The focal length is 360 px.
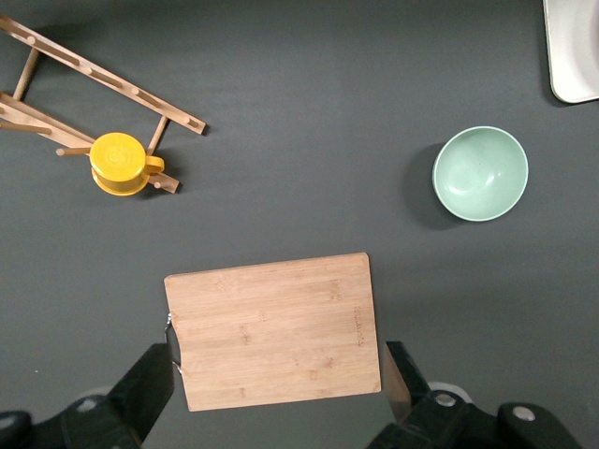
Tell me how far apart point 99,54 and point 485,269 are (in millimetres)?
694

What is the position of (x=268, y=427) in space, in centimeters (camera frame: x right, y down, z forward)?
(-6.0, 34.7, 63.0)

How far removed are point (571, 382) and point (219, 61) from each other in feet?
2.561

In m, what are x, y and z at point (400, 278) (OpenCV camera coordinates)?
(0.159, 0.081, 0.591)

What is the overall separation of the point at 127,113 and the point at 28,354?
1.467 feet

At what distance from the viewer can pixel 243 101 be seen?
557mm

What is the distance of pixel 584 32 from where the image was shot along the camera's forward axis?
532mm

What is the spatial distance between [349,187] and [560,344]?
1.452ft

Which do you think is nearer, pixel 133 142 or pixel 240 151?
pixel 133 142

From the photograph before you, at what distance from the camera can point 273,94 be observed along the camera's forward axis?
55.5cm

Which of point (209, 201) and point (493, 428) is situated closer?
point (493, 428)

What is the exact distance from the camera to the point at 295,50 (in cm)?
54.6

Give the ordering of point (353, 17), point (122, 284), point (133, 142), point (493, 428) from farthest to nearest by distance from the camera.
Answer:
point (122, 284), point (353, 17), point (133, 142), point (493, 428)

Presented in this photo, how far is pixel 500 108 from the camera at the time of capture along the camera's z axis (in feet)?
1.815

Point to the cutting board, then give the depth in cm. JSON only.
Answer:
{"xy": [276, 341], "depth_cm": 59.6}

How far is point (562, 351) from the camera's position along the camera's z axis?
604 mm

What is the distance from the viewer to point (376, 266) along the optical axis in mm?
589

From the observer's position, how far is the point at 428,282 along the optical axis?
592 mm
